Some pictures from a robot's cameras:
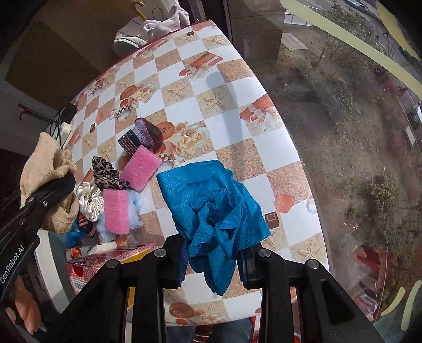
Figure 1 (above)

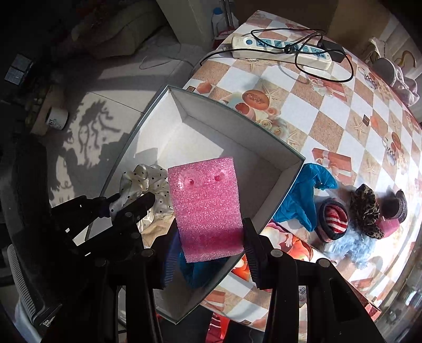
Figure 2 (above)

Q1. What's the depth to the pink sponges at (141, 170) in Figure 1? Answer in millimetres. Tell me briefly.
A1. Maybe 257 millimeters.

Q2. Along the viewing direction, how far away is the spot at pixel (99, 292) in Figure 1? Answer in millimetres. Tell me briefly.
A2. Around 45 millimeters.

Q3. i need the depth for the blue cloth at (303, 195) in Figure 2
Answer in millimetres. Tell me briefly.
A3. It's roughly 217 millimeters from the lens.

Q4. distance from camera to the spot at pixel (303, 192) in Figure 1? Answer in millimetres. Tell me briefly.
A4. It's about 237 millimeters away.

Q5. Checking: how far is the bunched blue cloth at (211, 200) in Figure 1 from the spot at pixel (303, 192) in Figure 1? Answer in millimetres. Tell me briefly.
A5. ~206 millimeters

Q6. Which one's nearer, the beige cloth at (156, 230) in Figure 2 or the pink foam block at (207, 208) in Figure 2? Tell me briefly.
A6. The pink foam block, it seems.

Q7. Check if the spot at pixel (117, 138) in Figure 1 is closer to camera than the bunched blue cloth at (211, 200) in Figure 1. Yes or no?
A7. no

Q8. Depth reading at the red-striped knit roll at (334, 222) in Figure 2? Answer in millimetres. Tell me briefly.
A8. Maybe 180 millimeters.

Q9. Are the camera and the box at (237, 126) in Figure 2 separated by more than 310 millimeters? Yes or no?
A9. no

